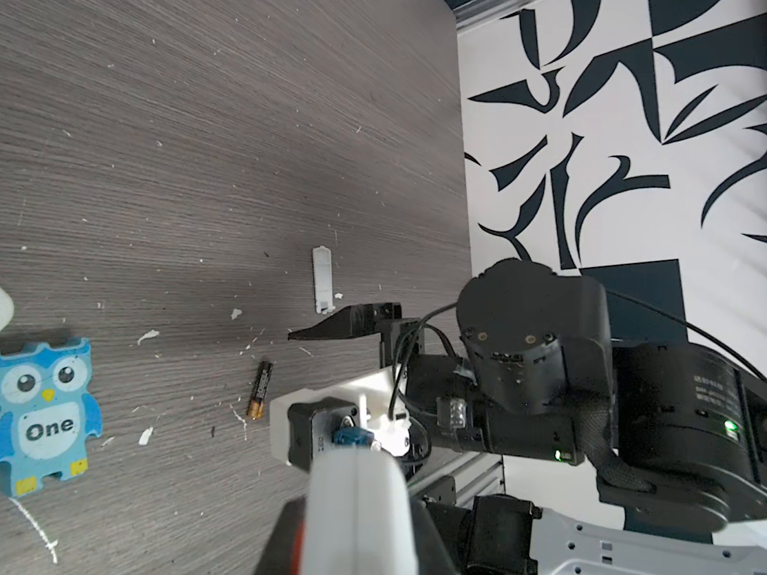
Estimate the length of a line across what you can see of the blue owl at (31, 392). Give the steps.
Real size ≈ 6.4 cm
Edge pixels: (24, 346), (45, 476)
Size in the image = √((45 − 24)² + (476 − 346)²) = 132 px
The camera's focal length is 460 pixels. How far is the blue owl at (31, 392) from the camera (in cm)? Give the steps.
Distance from the camera = focal length × real size / size in the image = 460 × 6.4 / 132 = 22.3 cm
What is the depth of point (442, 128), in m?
0.753
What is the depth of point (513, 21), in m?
0.850
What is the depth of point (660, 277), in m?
0.691
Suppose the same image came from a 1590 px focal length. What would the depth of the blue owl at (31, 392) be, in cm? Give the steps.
Distance from the camera = focal length × real size / size in the image = 1590 × 6.4 / 132 = 77.1 cm
